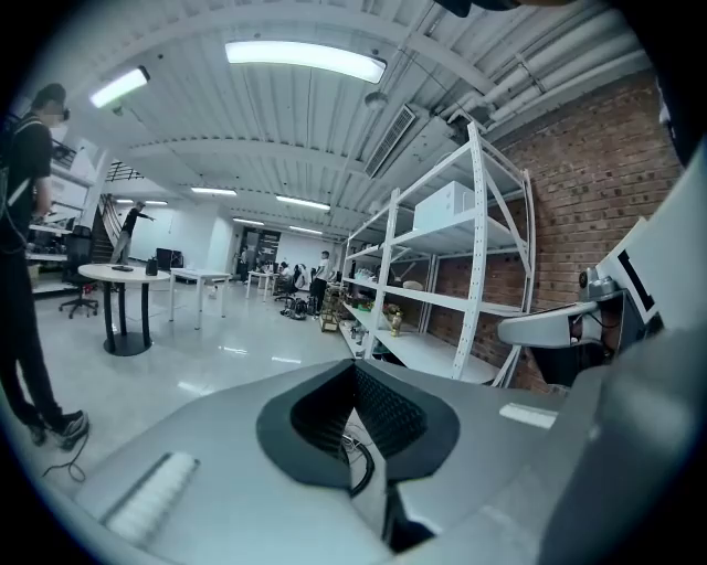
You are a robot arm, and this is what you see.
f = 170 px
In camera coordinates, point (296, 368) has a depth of 1.6 metres.
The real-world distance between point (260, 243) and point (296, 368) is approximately 4.4 metres.
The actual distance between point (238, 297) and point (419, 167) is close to 4.9 metres.
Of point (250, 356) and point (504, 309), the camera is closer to point (504, 309).
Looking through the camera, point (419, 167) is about 1.7 metres away.
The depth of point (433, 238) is 1.1 metres.
